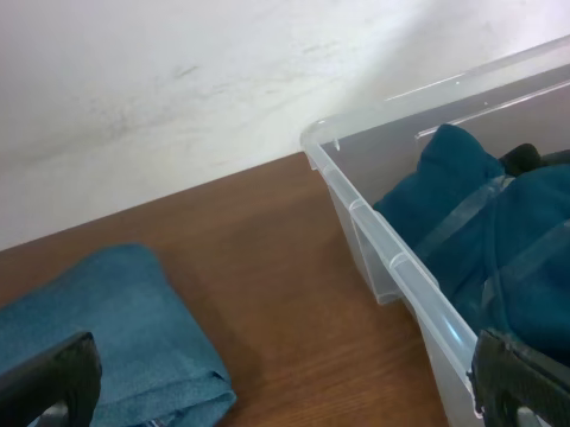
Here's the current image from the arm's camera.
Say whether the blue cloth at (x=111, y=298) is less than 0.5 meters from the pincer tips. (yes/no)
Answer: Yes.
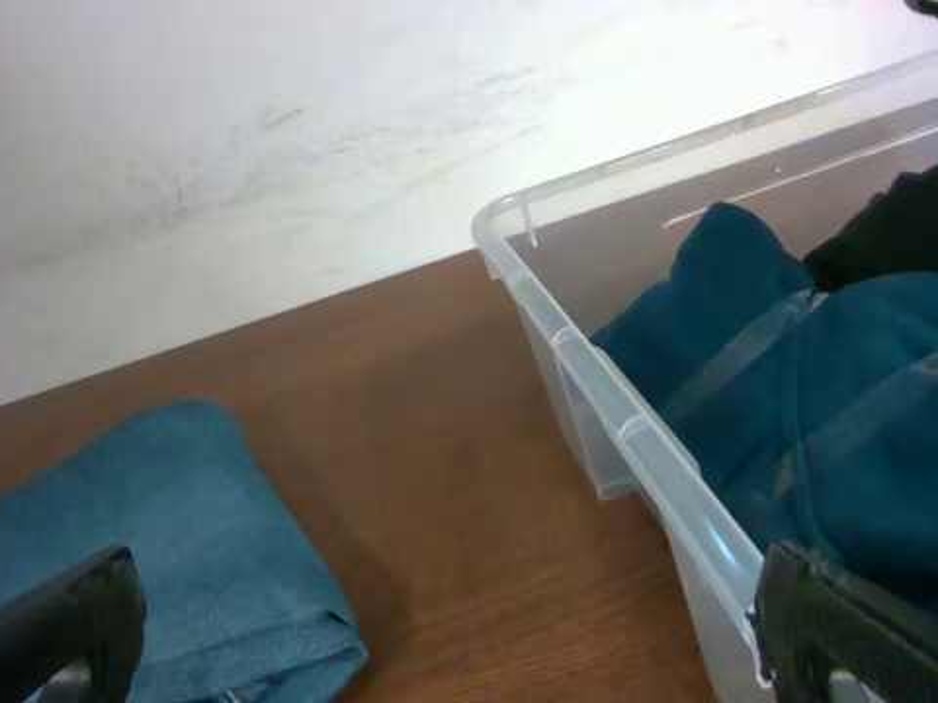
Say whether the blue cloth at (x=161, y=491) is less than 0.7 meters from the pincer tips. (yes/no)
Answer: Yes.
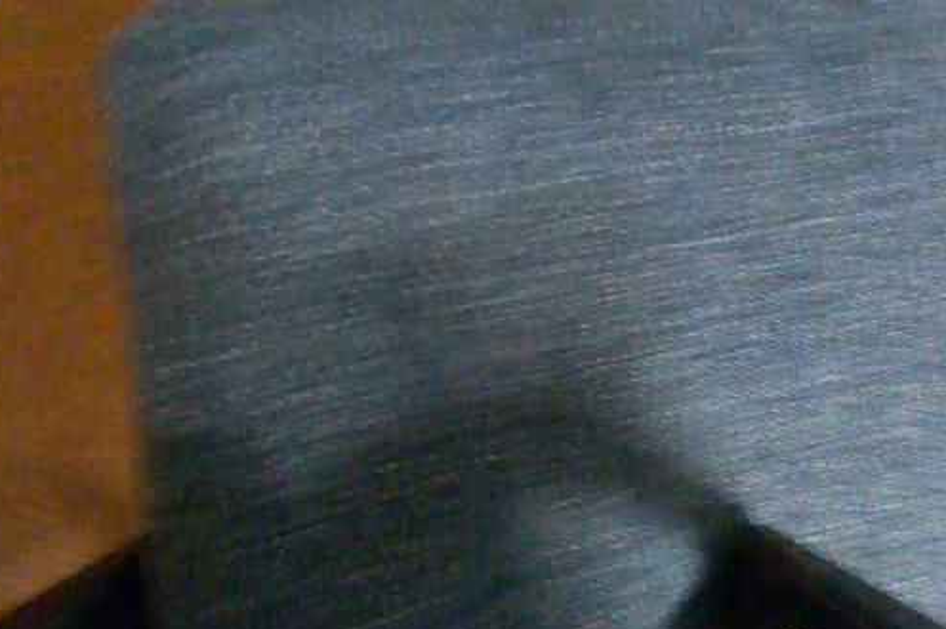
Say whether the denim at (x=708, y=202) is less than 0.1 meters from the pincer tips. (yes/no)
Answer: Yes.
